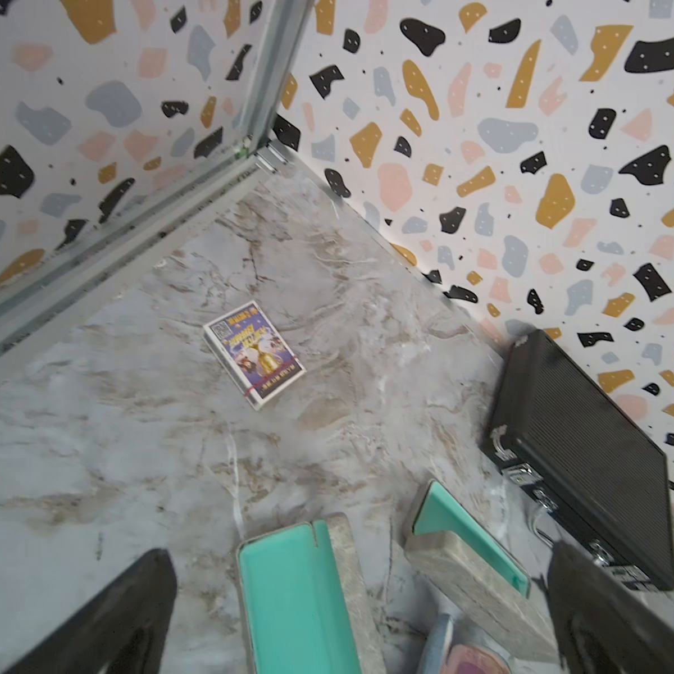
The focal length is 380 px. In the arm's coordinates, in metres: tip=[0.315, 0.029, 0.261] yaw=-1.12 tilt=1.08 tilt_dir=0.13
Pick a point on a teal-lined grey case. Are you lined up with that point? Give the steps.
Teal-lined grey case: at (300, 596)
Where the gripper would land if lowered vertically: (189, 578)
Offset right in the picture ~ 0.087 m
Offset up in the picture ~ -0.012 m
Picture right, in the arm's axes = (cos(yaw), sin(yaw)) = (cos(-1.12), sin(-1.12)) = (0.436, -0.900)
Picture up, in the arm's axes = (-sin(yaw), cos(yaw)) = (0.900, 0.436)
Move = offset right * picture right + offset up * picture up = 0.087 * (0.436, -0.900) + (-0.012) * (0.900, 0.436) = (0.027, -0.084) m
Goal = tip + move = (0.315, 0.029) + (0.027, -0.084) = (0.342, -0.055) m
Length of the move = sqrt(0.027**2 + (-0.084)**2) = 0.088 m
Lined up (within 0.02 m)? 0.088 >= 0.02, so no
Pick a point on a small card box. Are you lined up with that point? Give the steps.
Small card box: at (255, 352)
Where the gripper would land if lowered vertically: (189, 578)
Offset right in the picture ~ 0.019 m
Offset up in the picture ~ 0.176 m
Picture right, in the arm's axes = (cos(yaw), sin(yaw)) = (cos(-1.12), sin(-1.12)) = (0.436, -0.900)
Picture up, in the arm's axes = (-sin(yaw), cos(yaw)) = (0.900, 0.436)
Move = offset right * picture right + offset up * picture up = 0.019 * (0.436, -0.900) + 0.176 * (0.900, 0.436) = (0.167, 0.060) m
Goal = tip + move = (0.315, 0.029) + (0.167, 0.060) = (0.482, 0.089) m
Length of the move = sqrt(0.167**2 + 0.060**2) = 0.177 m
Lined up (within 0.02 m)? 0.177 >= 0.02, so no
